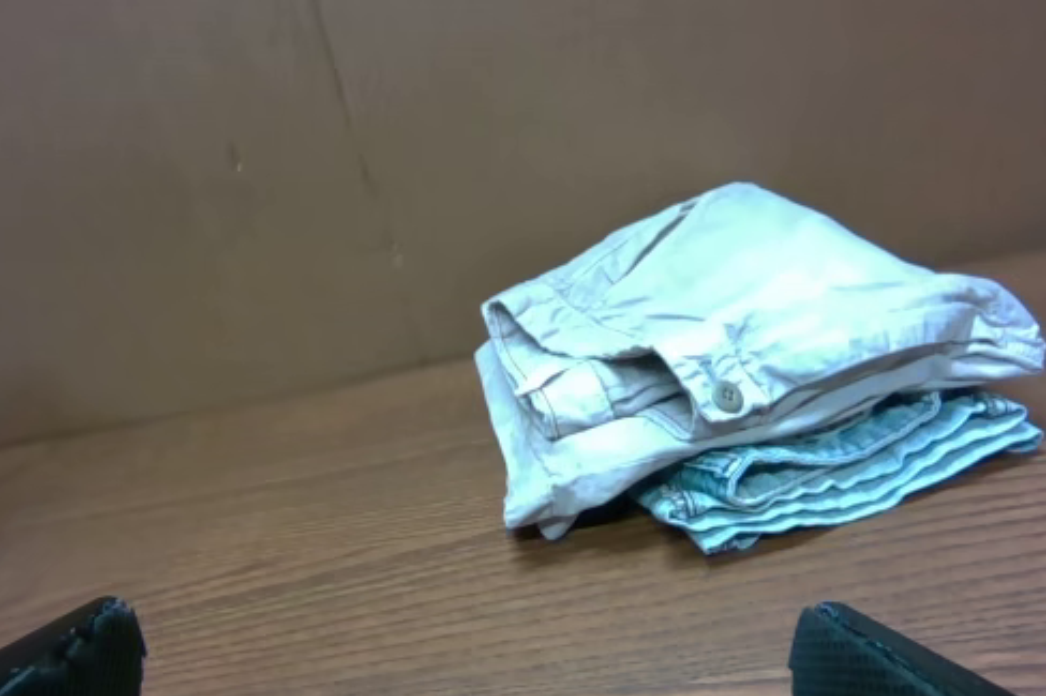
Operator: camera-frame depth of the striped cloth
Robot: 35.2 centimetres
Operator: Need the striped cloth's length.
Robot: 19.6 centimetres
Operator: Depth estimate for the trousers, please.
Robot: 36.2 centimetres
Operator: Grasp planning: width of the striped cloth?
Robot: 4.7 centimetres
